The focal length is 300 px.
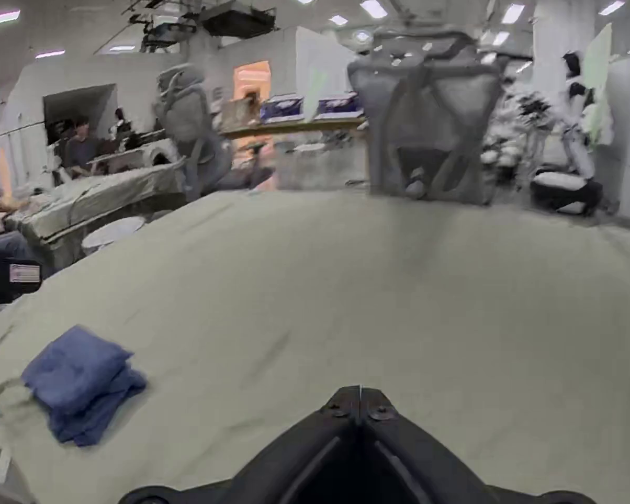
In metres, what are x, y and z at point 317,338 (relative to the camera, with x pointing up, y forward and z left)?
(-0.127, 0.426, -0.001)

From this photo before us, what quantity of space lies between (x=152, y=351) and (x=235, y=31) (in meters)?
7.637

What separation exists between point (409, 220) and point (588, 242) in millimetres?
546

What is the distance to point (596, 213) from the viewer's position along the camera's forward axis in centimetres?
200.9

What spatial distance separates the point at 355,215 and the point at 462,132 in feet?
1.475

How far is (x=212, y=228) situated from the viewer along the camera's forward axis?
90.9 cm

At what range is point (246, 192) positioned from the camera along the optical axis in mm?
1275

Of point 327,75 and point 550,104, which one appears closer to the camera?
point 550,104

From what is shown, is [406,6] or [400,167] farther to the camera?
[406,6]

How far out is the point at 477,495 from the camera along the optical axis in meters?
0.044

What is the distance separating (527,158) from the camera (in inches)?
128.47

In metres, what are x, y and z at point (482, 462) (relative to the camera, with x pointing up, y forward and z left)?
(-0.216, 0.218, -0.161)

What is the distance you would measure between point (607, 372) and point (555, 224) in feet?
2.118

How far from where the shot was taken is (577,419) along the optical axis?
0.217m

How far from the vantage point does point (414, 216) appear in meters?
0.856

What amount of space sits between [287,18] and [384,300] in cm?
831.8

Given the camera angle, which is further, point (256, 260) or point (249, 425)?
point (256, 260)

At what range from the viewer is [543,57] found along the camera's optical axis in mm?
3467

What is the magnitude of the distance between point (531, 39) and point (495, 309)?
794.5cm

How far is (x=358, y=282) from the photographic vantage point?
55.5cm

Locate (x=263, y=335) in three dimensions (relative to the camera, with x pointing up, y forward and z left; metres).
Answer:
(-0.127, 0.446, 0.082)

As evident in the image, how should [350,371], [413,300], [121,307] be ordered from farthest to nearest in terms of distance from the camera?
[121,307] → [413,300] → [350,371]

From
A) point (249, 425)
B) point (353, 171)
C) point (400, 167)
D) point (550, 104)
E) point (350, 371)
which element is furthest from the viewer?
point (353, 171)
